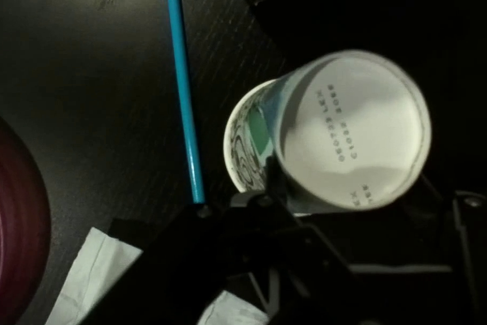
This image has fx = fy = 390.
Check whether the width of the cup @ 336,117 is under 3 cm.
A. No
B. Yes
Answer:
A
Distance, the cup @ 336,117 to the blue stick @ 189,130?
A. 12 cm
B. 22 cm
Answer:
A
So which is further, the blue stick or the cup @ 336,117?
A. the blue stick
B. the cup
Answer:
A
